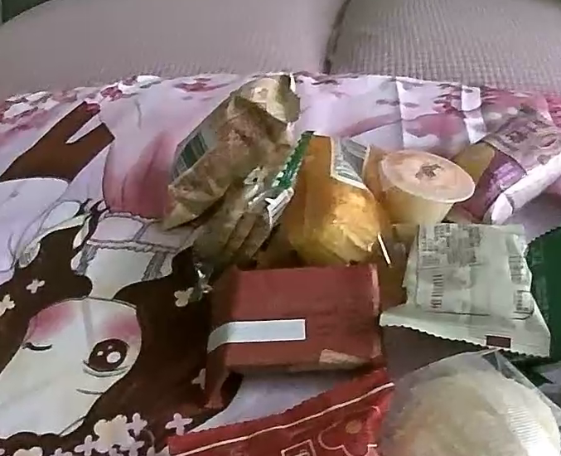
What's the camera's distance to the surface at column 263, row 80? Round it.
0.27 meters
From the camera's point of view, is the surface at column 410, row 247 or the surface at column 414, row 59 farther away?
The surface at column 414, row 59
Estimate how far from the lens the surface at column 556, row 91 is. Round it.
0.42 meters
